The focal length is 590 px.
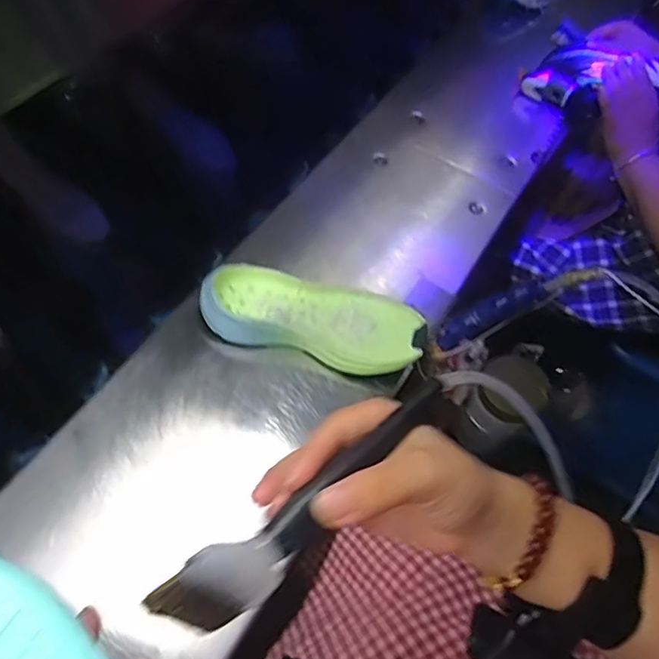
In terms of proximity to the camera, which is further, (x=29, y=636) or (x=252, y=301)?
(x=252, y=301)

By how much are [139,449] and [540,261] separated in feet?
2.233

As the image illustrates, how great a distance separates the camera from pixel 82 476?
0.518 m

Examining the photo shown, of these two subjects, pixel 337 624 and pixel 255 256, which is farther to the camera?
pixel 255 256

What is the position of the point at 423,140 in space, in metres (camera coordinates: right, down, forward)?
(0.134, -0.269, 0.836)

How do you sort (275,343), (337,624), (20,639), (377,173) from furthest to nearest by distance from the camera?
(377,173)
(275,343)
(337,624)
(20,639)

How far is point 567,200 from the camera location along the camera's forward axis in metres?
0.980

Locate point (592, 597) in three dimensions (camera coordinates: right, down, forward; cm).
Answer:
(14.1, 14.3, 32.3)

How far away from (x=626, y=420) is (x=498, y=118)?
0.693 metres

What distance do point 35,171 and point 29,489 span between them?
15.05 inches

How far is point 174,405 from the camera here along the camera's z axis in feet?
1.866

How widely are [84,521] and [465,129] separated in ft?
2.298

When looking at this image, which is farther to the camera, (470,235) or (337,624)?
(470,235)

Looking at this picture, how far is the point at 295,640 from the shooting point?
1.771 ft

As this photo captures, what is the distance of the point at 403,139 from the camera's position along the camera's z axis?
826mm

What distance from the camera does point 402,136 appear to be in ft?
2.733

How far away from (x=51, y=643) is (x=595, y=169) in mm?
1023

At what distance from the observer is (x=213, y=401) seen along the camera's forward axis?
575 mm

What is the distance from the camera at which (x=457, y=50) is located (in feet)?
3.491

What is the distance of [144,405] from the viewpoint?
56.4 centimetres

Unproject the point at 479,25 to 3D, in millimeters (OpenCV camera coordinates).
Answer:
(268, -543, 1050)

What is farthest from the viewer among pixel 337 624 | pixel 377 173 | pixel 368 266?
pixel 377 173

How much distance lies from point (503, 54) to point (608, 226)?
0.342m
